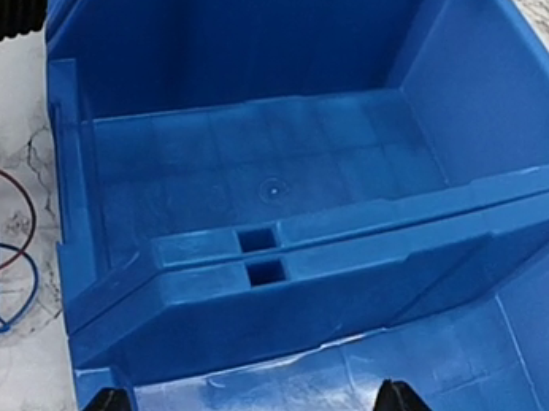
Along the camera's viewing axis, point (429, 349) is 10.8 inches out.
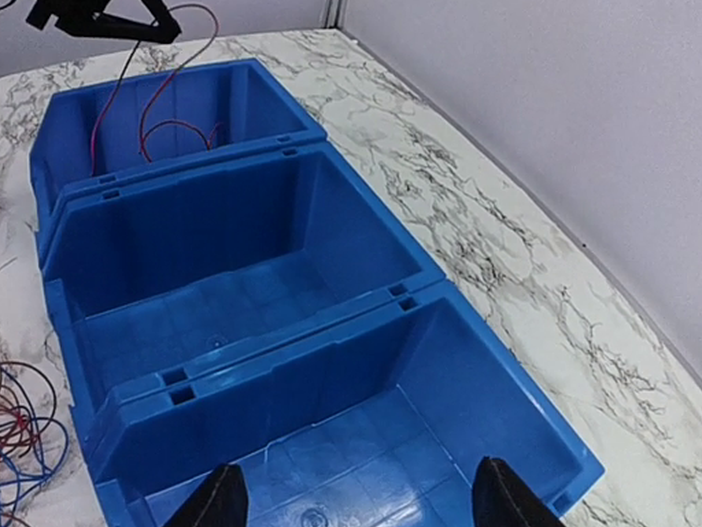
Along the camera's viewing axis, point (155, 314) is 14.0 inches out.
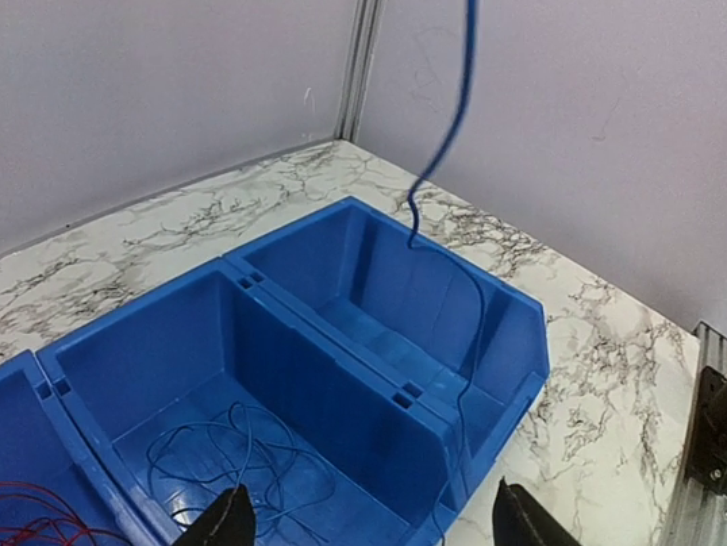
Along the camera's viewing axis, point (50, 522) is 9.2 inches out.
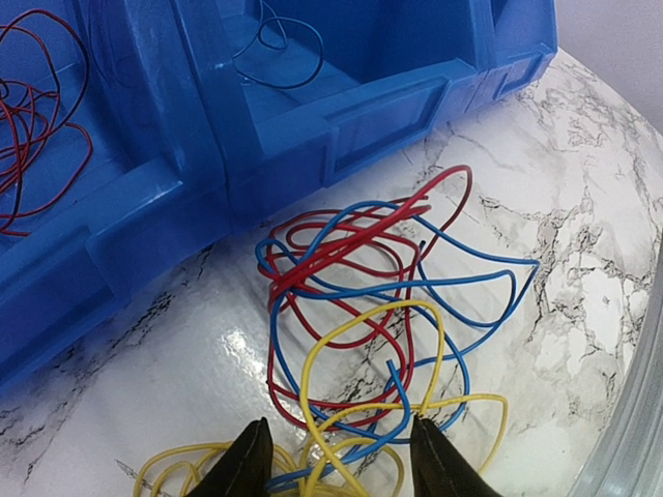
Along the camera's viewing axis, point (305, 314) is 5.2 inches out.
